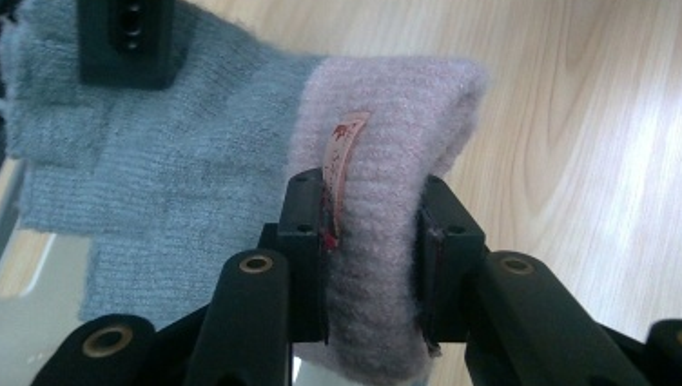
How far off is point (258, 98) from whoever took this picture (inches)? Close to 5.5 in.
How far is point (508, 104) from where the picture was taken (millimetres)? 240 mm, roughly.
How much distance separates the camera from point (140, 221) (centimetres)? Roughly 12.1 cm.
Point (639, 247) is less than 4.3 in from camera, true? no
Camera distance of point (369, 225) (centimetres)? I'd say 8.8 cm.
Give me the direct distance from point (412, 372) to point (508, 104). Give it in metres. About 0.197 m.
